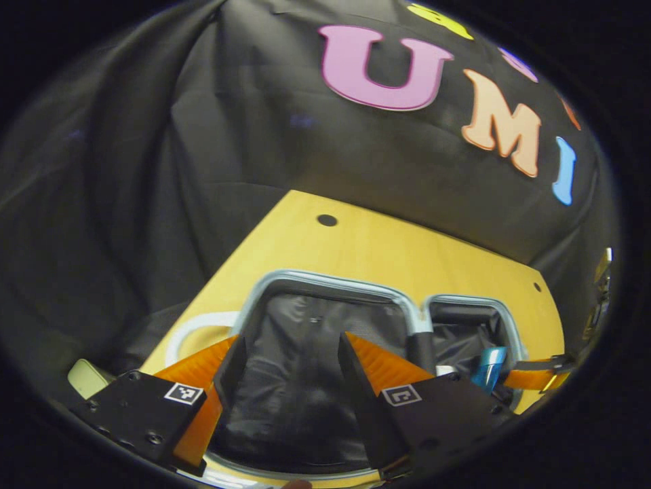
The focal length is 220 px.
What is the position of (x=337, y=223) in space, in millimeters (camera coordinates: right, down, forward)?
(30, -60, 536)

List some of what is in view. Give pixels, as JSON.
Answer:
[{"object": "bottle", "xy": [486, 367]}]

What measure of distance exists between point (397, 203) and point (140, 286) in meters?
0.944

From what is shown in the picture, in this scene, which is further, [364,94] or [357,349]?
[364,94]

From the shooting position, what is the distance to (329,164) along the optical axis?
56.2cm

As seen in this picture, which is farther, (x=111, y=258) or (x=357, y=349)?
(x=111, y=258)

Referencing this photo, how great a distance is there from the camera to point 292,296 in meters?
0.290

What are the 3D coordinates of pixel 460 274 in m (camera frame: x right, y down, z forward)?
(0.337, 0.080, 0.459)

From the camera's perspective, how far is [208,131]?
48.7 centimetres

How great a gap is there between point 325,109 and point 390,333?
0.556 meters

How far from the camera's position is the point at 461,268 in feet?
1.579

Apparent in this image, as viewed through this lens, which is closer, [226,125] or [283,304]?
[283,304]

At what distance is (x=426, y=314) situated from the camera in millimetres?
259

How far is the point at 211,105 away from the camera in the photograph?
0.437 m

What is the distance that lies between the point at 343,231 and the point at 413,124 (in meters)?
0.360

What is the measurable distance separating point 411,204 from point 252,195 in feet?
1.602

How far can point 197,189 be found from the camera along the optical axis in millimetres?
595

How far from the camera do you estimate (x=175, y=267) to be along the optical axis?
0.680 meters
